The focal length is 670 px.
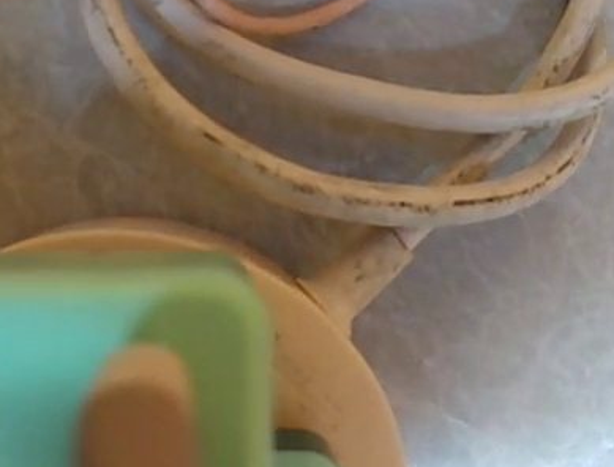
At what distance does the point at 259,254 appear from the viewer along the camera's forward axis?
12.8 centimetres

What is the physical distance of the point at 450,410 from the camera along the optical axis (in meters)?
0.139

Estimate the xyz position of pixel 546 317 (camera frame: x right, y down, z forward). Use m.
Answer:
(0.054, 0.019, 0.141)

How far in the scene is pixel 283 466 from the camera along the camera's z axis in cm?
8.6

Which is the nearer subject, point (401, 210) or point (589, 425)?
point (401, 210)

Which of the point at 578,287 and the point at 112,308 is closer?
the point at 112,308

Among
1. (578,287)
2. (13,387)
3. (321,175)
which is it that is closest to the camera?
(13,387)

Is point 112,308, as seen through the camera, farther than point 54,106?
No

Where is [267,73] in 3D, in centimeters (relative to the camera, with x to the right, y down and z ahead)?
(-0.7, -2.9, 12.0)

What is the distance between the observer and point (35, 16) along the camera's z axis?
0.118 meters

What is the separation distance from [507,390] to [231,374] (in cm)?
10.1

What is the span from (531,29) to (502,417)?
85mm

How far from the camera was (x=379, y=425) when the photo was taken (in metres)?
0.101

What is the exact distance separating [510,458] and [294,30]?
0.344ft

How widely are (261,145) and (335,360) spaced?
4.7cm

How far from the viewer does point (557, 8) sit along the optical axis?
0.445 ft

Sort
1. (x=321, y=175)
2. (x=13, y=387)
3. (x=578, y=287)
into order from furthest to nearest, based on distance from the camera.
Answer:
(x=578, y=287) > (x=321, y=175) > (x=13, y=387)

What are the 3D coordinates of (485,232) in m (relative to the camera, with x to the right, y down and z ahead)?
(0.038, 0.000, 0.137)

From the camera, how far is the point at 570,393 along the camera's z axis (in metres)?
0.144

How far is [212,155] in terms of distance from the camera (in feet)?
0.386

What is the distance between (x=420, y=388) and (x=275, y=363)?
0.163ft

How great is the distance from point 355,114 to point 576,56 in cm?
5.4

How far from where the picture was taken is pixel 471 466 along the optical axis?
5.55 inches
